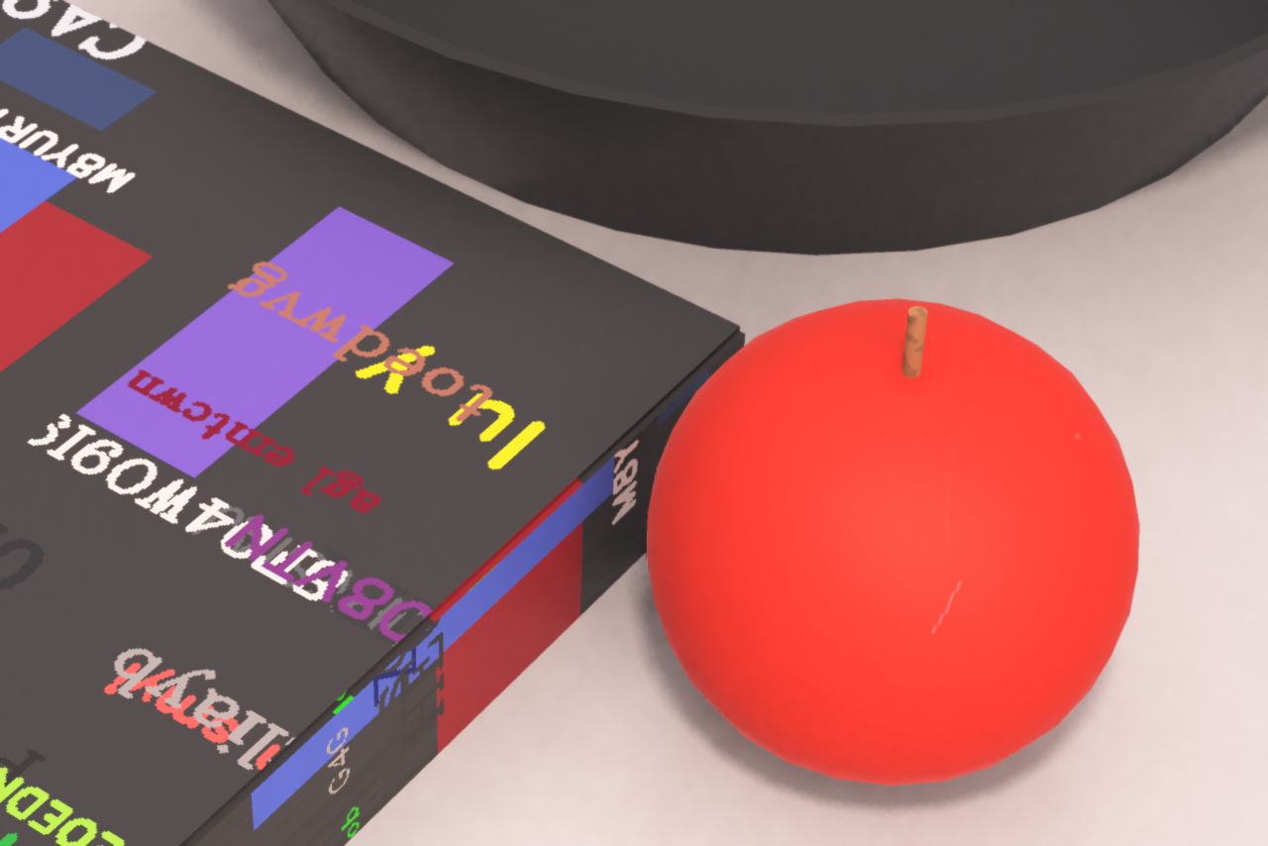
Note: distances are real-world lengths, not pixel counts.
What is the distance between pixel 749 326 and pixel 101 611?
0.133 m

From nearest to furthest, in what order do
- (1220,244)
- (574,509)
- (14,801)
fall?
(14,801) → (574,509) → (1220,244)

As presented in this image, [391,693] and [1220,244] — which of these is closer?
[391,693]

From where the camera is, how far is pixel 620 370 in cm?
48.0

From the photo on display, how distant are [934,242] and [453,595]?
0.438 ft

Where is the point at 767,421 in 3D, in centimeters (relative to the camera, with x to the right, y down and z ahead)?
(1.7, 0.0, 42.9)

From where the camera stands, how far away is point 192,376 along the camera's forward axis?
1.563 ft

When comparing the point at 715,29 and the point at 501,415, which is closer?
the point at 501,415

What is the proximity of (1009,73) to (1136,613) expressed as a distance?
12.7 centimetres

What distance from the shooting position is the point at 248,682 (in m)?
0.433

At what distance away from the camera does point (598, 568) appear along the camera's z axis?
48.0 centimetres

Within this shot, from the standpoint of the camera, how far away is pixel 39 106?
0.523 m

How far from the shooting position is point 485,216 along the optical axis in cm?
50.5

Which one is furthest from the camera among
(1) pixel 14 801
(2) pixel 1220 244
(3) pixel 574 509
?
(2) pixel 1220 244

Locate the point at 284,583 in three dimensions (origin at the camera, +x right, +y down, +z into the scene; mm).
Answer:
(-47, 22, 446)

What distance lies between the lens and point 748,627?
42.7 cm

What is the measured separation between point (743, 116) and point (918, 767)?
0.112 m

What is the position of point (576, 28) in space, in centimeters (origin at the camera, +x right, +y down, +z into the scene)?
(-1.0, -7.0, 58.3)

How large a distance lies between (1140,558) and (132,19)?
211mm

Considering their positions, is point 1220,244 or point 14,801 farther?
point 1220,244

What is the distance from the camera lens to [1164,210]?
0.556m

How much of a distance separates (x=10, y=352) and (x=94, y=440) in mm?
23

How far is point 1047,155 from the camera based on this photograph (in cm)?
51.8
